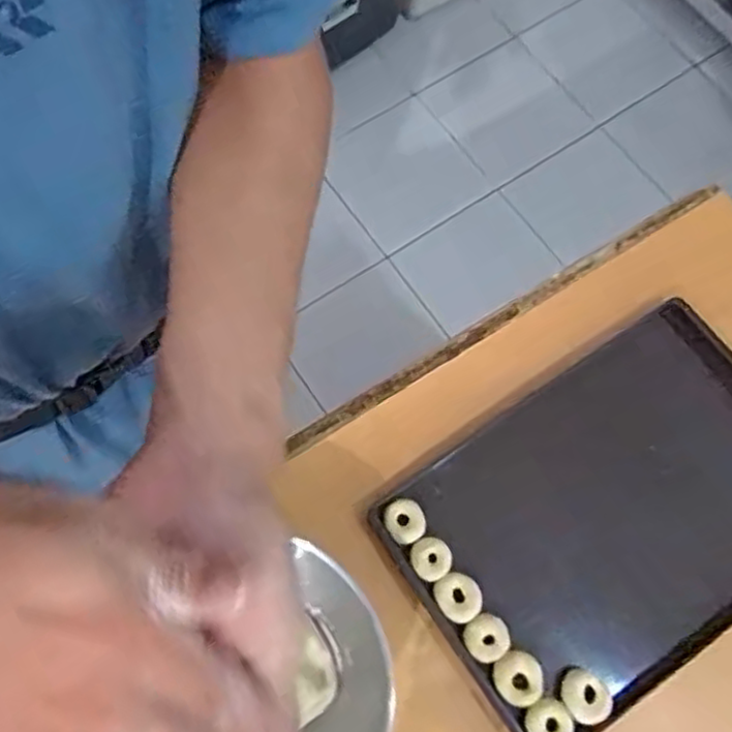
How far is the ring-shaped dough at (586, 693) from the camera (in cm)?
58.0
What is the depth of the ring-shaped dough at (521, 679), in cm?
59.2
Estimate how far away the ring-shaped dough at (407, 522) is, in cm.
62.6
